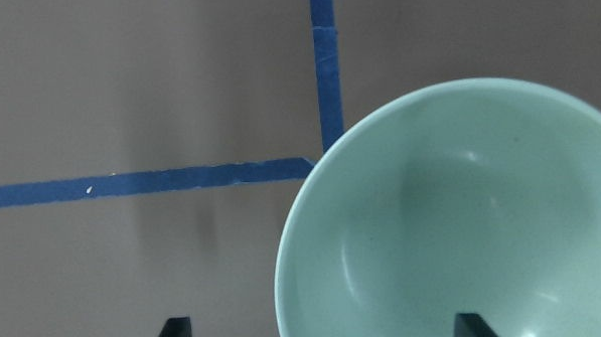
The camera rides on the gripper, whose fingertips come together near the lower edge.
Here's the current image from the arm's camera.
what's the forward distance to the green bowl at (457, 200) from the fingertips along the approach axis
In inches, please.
Looks like 1.5 inches.
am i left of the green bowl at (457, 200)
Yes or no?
Yes
